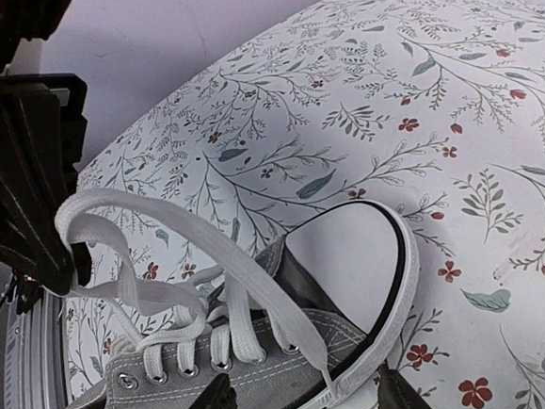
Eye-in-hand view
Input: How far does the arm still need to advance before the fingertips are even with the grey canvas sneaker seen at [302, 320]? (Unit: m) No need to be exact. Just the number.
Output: 0.03
